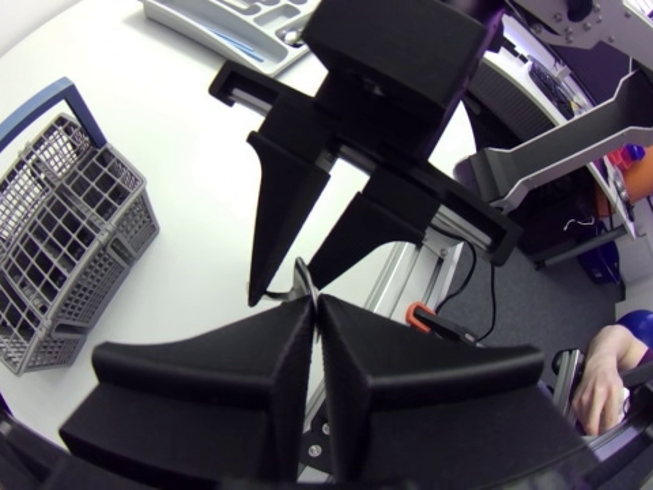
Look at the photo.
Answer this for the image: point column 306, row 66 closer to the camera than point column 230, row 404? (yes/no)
No
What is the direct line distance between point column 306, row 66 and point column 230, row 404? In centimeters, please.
Approx. 57.6 cm
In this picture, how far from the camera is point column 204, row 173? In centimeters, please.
Approx. 37.3 cm
